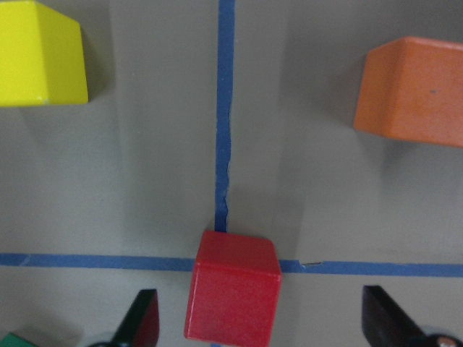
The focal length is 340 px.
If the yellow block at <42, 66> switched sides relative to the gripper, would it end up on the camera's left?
no
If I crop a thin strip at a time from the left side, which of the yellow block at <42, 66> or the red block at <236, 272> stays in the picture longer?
the red block
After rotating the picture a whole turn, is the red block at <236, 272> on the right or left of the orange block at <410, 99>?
left
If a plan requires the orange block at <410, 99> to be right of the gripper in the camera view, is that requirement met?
yes
